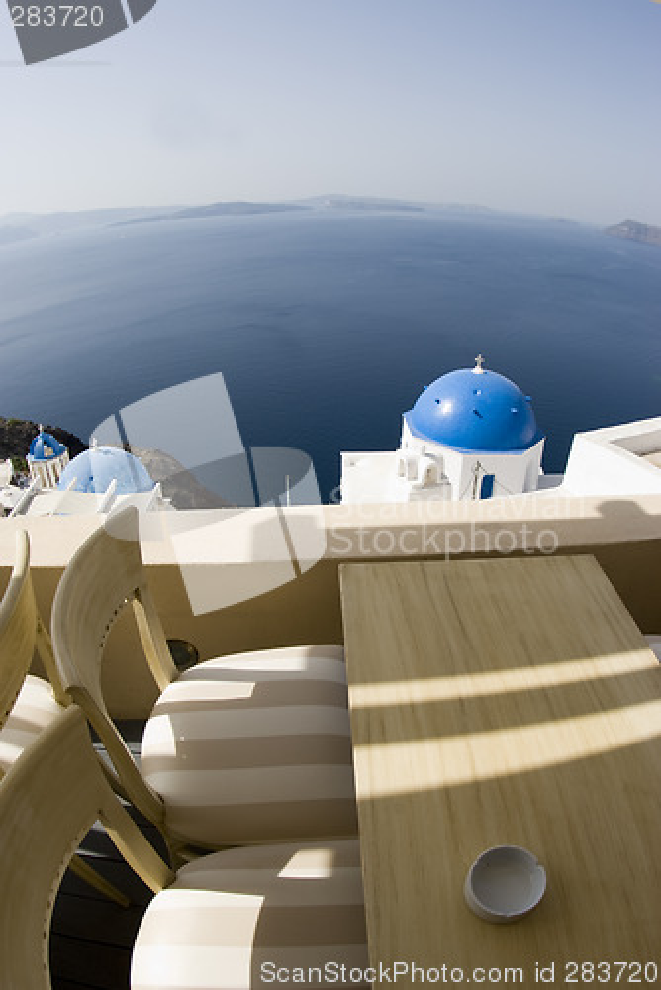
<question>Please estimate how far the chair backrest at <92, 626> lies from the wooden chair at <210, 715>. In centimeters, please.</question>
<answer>29.5 cm</answer>
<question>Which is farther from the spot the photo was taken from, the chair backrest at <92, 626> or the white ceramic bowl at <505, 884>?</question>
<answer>the chair backrest</answer>
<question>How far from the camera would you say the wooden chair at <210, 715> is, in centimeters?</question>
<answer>141.4 cm</answer>
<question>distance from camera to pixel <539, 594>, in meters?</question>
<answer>1.312 m</answer>
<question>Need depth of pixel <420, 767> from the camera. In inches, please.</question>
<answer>40.6 in</answer>
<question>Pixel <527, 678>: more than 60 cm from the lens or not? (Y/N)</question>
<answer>Y</answer>
